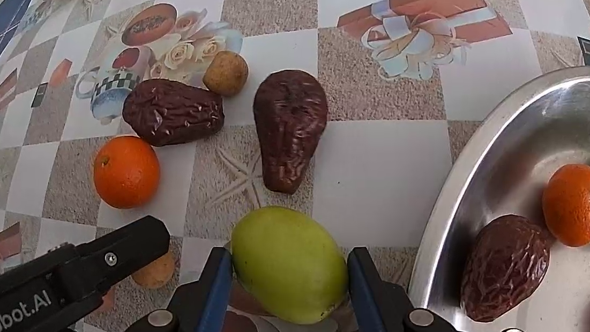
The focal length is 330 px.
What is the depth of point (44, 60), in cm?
25.7
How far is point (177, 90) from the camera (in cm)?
16.0
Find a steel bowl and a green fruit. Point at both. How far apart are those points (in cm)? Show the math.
Steel bowl: pixel (566, 116), depth ≈ 11.6 cm
Green fruit: pixel (289, 262), depth ≈ 10.9 cm
Gap across the image ≈ 14.7 cm
Depth gap = 11.6 - 10.9 = 0.7 cm
Straight-line distance = sqrt(gap across the image^2 + depth gap^2) = sqrt(14.7^2 + 0.7^2) = 14.7 cm
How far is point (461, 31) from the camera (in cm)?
15.6
